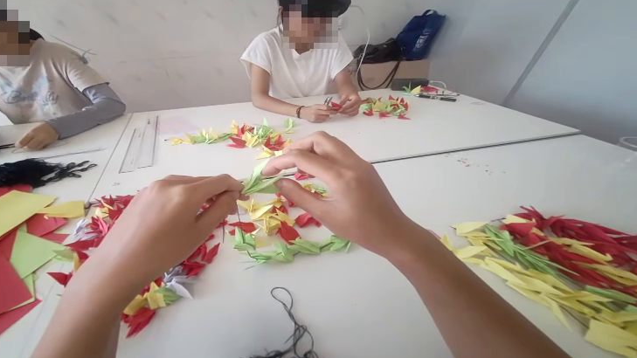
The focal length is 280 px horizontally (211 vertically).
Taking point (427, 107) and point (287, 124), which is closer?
point (287, 124)

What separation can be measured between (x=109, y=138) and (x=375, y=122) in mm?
808

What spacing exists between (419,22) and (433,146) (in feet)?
5.206

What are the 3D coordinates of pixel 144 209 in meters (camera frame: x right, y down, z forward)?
(-0.126, 0.030, 0.184)

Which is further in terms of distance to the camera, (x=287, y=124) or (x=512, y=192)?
(x=287, y=124)

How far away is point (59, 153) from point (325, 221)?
0.832 m

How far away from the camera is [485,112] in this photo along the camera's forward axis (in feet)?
3.199

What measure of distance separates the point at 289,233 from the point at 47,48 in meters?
1.057

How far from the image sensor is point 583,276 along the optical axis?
0.439 meters

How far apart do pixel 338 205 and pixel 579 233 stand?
49.7cm

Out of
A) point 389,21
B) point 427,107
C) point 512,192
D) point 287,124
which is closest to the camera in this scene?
point 512,192

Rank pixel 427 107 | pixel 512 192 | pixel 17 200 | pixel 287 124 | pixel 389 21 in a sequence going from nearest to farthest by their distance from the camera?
1. pixel 17 200
2. pixel 512 192
3. pixel 287 124
4. pixel 427 107
5. pixel 389 21

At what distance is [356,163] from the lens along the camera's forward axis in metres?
0.221

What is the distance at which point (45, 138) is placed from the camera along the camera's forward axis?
634 mm

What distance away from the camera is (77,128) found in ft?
2.349

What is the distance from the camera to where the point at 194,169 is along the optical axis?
0.590 m

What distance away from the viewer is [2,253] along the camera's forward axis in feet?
1.193

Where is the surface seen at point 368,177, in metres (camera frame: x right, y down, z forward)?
(0.036, -0.002, 0.218)

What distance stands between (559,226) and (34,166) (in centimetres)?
103.2

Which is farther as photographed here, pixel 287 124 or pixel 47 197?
pixel 287 124

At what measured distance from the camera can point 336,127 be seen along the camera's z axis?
84.9 cm

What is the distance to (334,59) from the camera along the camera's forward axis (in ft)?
3.383

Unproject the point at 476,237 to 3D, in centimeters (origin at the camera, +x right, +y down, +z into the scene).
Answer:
(23.9, 12.0, 48.6)
